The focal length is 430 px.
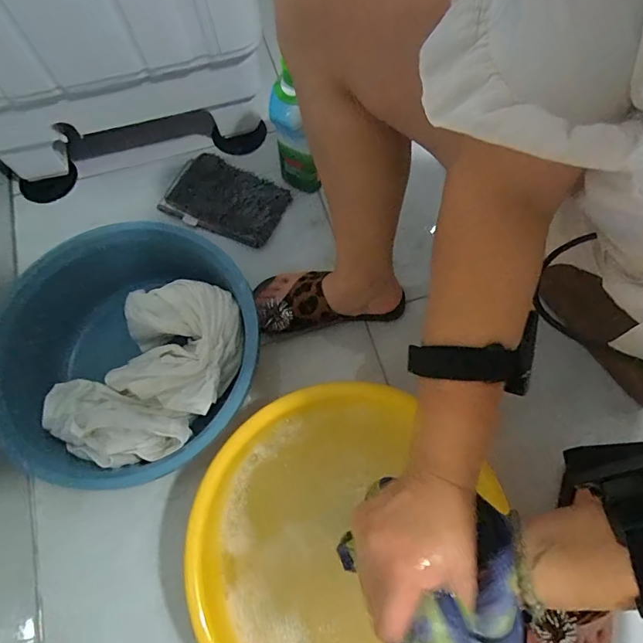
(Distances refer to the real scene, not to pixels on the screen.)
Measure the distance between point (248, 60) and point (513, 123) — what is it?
59.2cm

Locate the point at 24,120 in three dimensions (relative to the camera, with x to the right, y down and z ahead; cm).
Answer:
(-44.0, -29.8, 65.0)

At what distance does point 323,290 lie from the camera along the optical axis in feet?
2.024

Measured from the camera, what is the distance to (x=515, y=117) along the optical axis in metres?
0.209

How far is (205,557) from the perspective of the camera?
46.5 cm

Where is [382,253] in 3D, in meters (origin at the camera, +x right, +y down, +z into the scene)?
(0.082, -0.090, 0.571)

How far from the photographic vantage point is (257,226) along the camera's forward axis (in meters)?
0.751

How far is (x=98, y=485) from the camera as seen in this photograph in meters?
0.507

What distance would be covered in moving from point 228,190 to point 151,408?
398 millimetres

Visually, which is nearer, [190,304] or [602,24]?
[602,24]

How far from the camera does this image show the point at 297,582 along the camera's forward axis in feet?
1.655

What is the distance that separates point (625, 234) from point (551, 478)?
48.1 centimetres

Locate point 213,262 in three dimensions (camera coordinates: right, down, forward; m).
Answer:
(-0.155, -0.086, 0.628)

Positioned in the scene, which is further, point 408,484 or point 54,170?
point 54,170

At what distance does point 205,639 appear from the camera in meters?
0.456

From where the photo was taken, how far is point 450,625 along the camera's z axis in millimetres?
265

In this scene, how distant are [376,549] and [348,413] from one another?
0.821ft

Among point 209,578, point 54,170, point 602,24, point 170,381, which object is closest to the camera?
point 602,24

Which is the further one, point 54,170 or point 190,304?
point 54,170

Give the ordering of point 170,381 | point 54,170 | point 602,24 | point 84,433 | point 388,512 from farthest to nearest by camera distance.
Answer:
1. point 54,170
2. point 170,381
3. point 84,433
4. point 388,512
5. point 602,24

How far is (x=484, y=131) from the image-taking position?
215 mm

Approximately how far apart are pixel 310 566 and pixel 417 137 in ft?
1.584

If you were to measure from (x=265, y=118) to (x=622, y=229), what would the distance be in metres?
0.715
